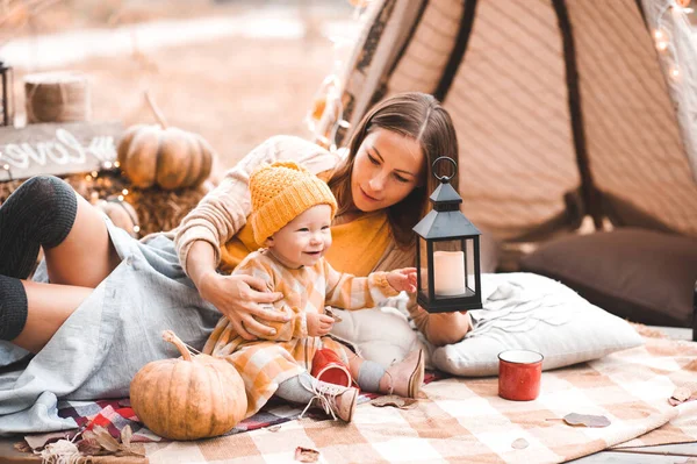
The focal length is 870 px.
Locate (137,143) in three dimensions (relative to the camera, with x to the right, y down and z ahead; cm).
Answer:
(-88, -37, 363)

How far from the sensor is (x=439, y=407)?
2340 millimetres

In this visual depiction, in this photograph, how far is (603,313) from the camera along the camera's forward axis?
2719 millimetres

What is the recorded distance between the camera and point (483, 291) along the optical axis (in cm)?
287

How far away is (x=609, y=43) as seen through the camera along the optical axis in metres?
3.20

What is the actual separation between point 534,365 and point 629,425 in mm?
285

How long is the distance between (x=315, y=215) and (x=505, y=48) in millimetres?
1559

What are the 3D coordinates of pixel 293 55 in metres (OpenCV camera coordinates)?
(-0.53, -1.69, 8.38)

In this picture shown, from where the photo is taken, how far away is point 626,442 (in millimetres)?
2174

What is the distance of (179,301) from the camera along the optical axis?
8.21 feet

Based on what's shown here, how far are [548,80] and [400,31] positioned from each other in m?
0.77

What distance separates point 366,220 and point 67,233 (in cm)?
89

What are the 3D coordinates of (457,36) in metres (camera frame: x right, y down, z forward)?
(0.42, -0.75, 3.36)

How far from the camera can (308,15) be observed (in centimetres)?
850

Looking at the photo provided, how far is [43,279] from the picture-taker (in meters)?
2.52

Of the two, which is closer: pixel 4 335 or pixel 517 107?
pixel 4 335

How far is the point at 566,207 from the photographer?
4.08 m

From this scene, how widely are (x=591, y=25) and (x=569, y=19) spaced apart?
0.10 meters

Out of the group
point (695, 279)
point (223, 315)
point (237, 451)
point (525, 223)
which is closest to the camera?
point (237, 451)

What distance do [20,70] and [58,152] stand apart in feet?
12.7

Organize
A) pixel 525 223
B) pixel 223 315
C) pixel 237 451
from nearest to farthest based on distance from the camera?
pixel 237 451 → pixel 223 315 → pixel 525 223

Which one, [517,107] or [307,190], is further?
[517,107]
